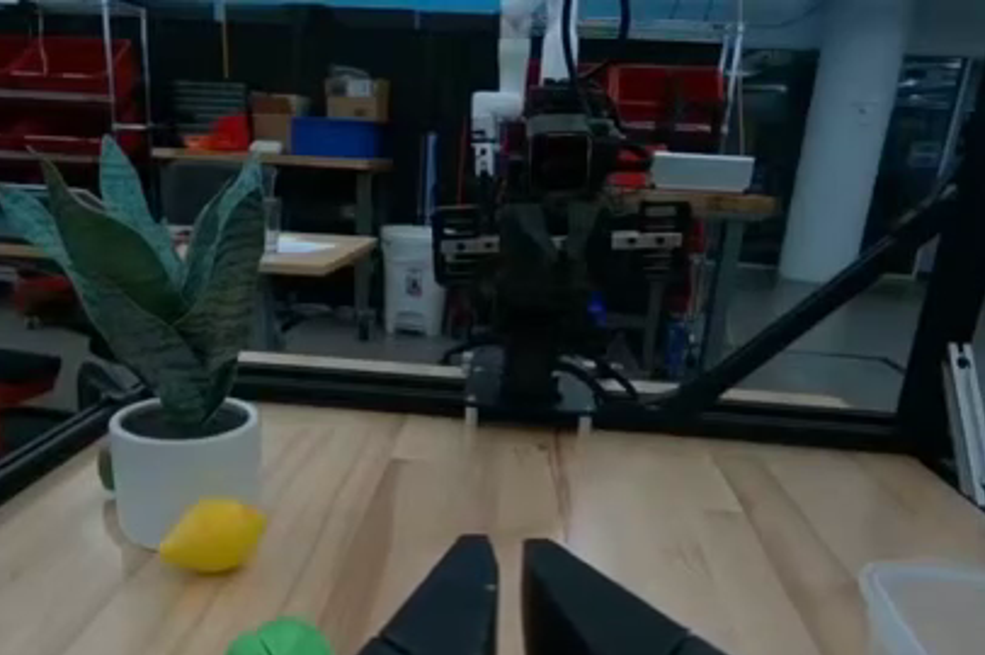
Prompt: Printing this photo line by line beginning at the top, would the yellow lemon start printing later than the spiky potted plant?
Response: yes

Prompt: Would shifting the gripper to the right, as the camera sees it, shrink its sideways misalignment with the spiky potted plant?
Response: no

